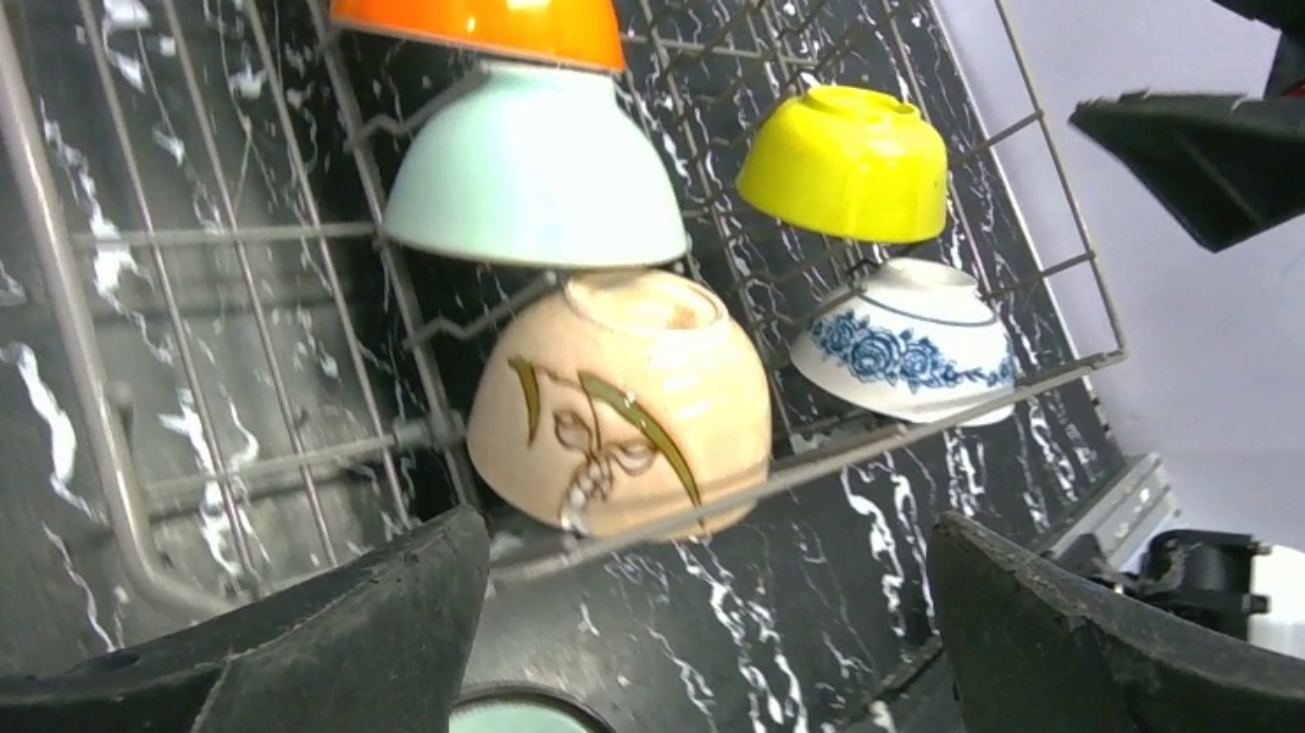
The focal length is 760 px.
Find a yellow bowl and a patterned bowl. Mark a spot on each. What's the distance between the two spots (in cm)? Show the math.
Yellow bowl: at (846, 162), depth ≈ 34.8 cm
Patterned bowl: at (902, 351), depth ≈ 34.7 cm
Offset across the image ≈ 9.1 cm
Depth offset = 34.8 − 34.7 = 0.1 cm
Total distance = √(offset across the image² + depth offset²) = √(9.1² + 0.1²) = 9.1 cm
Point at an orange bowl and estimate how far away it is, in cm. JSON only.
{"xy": [572, 35], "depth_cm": 28.8}
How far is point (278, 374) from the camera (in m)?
0.306
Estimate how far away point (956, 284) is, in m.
0.364
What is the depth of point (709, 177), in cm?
49.2
